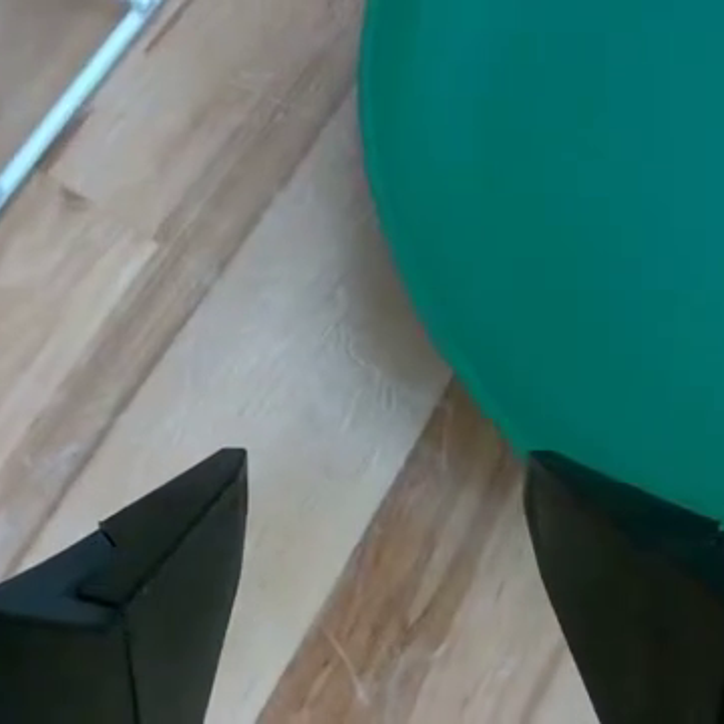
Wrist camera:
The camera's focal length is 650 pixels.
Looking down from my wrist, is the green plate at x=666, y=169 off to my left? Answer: No.
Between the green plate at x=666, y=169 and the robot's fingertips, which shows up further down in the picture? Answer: The robot's fingertips.
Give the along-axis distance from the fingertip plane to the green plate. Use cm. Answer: 10.1 cm.
